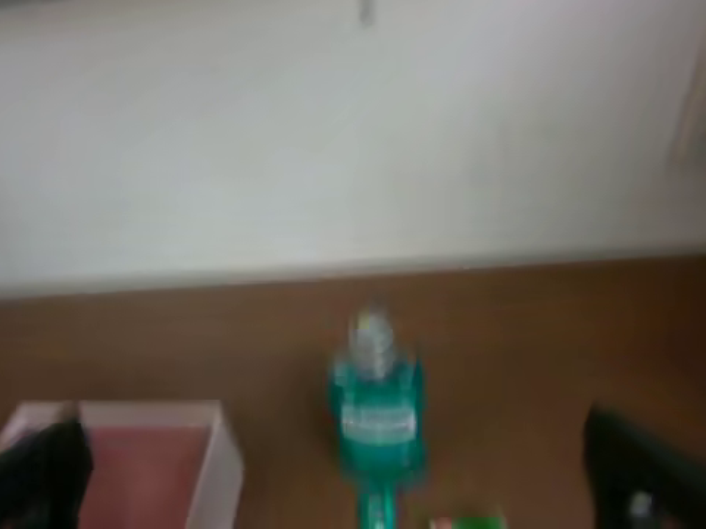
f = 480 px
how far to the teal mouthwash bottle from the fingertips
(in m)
0.269 m

